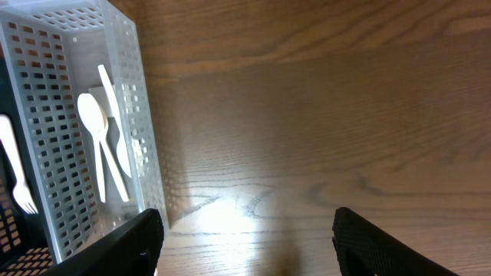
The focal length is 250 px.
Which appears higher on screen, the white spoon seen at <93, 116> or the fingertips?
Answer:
The white spoon seen at <93, 116>
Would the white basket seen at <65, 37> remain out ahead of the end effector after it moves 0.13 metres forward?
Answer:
Yes
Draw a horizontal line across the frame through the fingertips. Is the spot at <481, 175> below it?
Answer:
No
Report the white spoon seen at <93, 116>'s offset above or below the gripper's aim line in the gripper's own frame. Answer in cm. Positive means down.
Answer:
4.6
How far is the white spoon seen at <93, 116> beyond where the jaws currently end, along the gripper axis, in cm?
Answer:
25.3
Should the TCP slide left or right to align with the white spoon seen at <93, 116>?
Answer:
left
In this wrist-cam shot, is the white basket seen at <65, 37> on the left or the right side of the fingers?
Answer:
left
